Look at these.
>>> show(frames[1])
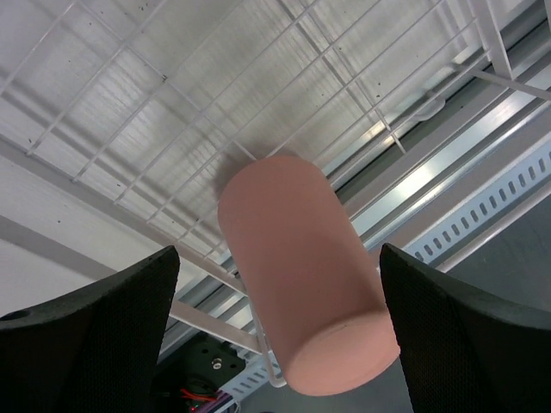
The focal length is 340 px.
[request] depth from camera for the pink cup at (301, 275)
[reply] 0.159m.
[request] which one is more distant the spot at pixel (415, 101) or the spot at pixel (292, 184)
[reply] The spot at pixel (415, 101).
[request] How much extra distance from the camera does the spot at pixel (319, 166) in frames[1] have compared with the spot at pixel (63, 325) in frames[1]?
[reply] 0.196m.
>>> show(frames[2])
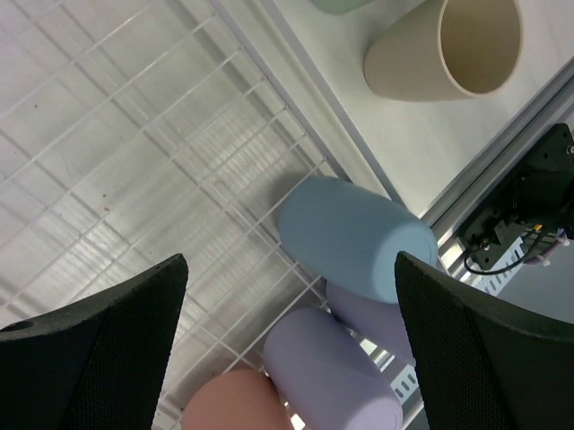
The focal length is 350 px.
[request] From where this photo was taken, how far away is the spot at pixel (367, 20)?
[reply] 0.311m.
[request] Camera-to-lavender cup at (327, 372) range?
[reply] 0.248m.
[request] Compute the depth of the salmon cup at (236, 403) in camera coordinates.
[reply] 0.266m.
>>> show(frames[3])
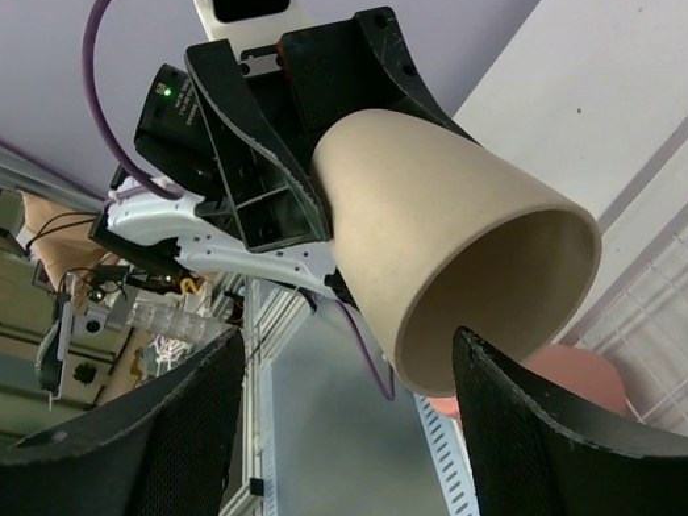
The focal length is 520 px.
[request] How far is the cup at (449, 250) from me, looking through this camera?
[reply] 0.136m.
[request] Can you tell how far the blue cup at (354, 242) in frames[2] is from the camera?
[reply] 0.209m.
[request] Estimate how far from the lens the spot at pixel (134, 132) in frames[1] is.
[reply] 0.224m.
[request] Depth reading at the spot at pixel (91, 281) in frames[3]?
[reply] 0.836m.
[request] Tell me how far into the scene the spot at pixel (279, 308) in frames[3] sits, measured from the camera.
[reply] 1.093m.
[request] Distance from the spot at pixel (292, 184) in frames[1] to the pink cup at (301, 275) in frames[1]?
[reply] 0.067m.
